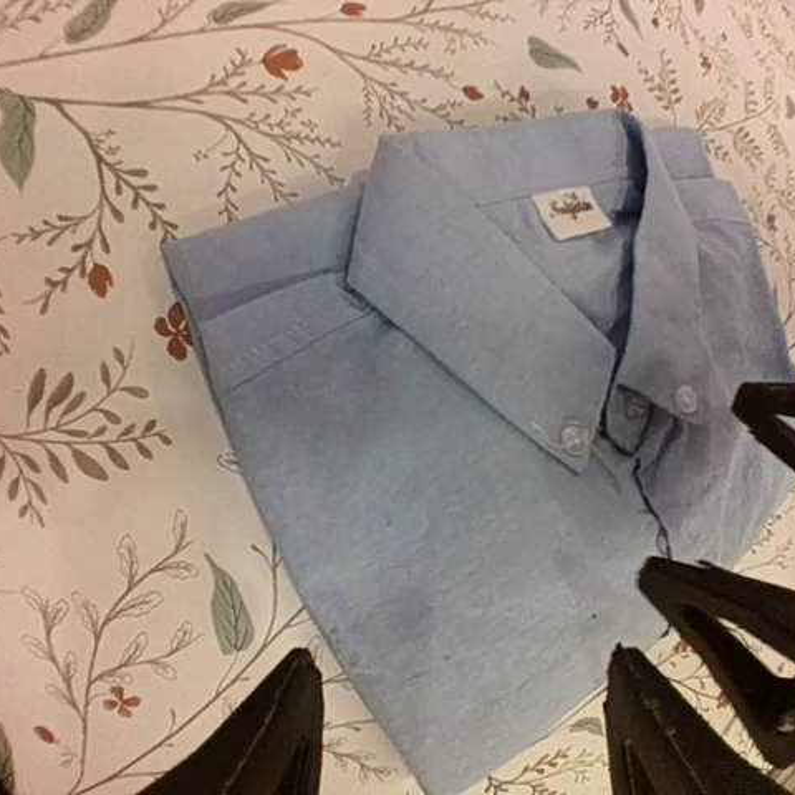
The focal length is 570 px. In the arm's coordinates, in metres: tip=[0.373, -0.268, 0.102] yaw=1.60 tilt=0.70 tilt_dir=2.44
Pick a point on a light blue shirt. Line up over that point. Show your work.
Light blue shirt: pixel (471, 401)
Spot straight below the gripper: (336, 573)
Offset right in the picture ≈ 0.040 m
Offset up in the picture ≈ 0.052 m
Picture right, in the arm's axes = (cos(yaw), sin(yaw)) = (cos(1.60), sin(1.60)) = (-0.029, 1.000)
Picture up, in the arm's axes = (-sin(yaw), cos(yaw)) = (-1.000, -0.029)
Move = offset right × picture right + offset up × picture up = 0.040 × (-0.029, 1.000) + 0.052 × (-1.000, -0.029) = (-0.053, 0.038) m
New position = tip + move = (0.373, -0.268) + (-0.053, 0.038) = (0.320, -0.230) m
Length of the move = √((-0.053)² + 0.038²) = 0.065 m
Lined up before moving (within 0.02 m)? 0.065 ≥ 0.02, so no
